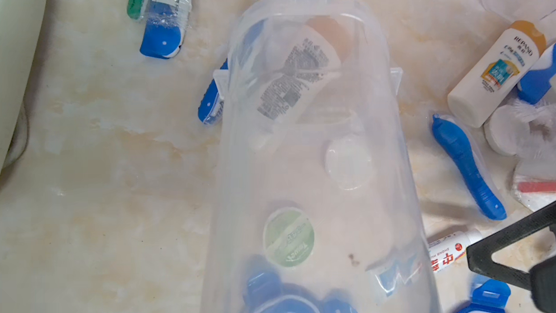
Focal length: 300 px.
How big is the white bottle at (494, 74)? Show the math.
True size ≈ 12.1 cm
Edge pixels: (458, 117), (535, 27)
Apparent size = √((535 − 458)² + (117 − 27)²) = 118 px
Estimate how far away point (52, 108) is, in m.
0.228
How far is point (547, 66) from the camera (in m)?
0.309
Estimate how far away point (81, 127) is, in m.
0.230
